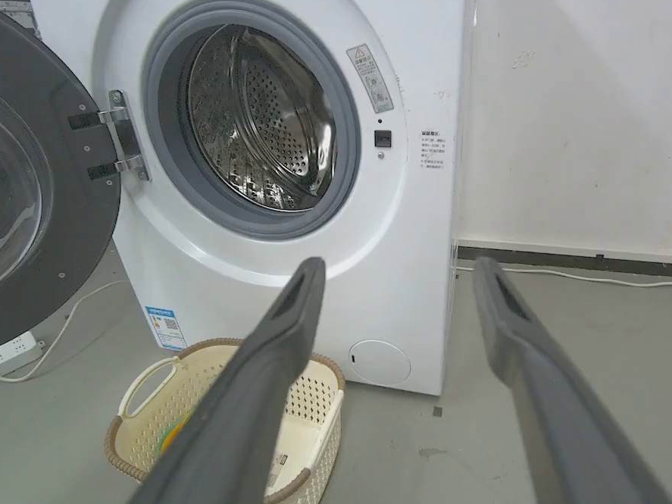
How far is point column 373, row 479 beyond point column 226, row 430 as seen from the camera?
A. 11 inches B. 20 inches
B. 20 inches

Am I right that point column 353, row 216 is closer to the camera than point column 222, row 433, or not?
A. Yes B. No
B. No

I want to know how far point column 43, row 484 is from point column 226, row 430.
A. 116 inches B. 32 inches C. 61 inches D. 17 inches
B. 32 inches

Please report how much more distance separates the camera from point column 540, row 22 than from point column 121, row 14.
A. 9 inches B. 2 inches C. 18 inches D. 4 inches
A. 9 inches

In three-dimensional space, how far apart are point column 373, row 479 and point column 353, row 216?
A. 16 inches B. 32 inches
A. 16 inches

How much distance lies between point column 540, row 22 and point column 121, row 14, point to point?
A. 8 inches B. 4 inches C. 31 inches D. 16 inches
C. 31 inches

